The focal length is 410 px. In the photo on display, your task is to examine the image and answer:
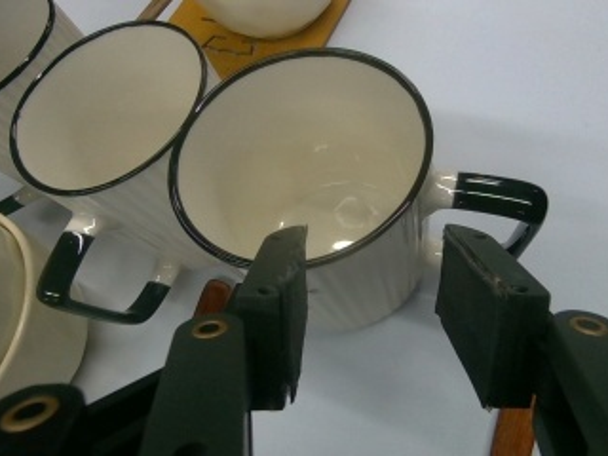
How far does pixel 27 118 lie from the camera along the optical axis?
0.184 m

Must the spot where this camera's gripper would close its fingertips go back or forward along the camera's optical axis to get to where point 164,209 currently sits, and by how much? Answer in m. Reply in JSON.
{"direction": "forward", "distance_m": 0.058}

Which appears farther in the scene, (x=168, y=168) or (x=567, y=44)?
(x=567, y=44)

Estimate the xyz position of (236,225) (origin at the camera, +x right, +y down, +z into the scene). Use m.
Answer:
(-0.029, -0.001, 0.182)

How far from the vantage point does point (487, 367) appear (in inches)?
2.92

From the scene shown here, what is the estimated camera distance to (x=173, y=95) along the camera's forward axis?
0.725 feet

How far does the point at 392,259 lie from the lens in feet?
0.445

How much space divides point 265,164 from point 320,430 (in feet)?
0.409

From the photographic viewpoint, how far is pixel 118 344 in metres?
0.233

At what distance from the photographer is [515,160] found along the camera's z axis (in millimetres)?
215

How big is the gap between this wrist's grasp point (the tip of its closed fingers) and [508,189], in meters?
0.052

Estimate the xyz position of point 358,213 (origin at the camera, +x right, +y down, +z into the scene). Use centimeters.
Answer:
(2.9, -0.8, 21.7)

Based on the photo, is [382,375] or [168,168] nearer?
[168,168]

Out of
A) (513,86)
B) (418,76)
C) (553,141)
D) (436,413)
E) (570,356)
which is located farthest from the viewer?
(418,76)

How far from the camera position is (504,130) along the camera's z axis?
0.736ft

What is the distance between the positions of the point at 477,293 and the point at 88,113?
202 mm

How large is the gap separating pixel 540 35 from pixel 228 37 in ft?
0.701

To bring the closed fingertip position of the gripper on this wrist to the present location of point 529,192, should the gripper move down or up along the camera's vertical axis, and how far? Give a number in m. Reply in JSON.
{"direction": "up", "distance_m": 0.020}

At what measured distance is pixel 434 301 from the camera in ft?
0.647

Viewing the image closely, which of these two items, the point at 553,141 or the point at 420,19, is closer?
the point at 553,141

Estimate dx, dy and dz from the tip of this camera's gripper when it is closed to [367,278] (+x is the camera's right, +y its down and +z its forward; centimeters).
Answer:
(0.3, 0.8, 2.6)

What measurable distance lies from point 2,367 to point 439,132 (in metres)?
0.235

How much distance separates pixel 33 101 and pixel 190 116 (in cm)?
8.4

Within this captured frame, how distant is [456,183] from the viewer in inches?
5.07

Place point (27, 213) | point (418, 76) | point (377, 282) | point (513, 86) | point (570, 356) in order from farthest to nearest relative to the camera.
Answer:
point (27, 213), point (418, 76), point (513, 86), point (377, 282), point (570, 356)

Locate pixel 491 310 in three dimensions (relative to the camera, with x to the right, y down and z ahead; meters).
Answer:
(0.034, 0.015, 0.072)

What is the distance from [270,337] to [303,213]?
0.507 feet
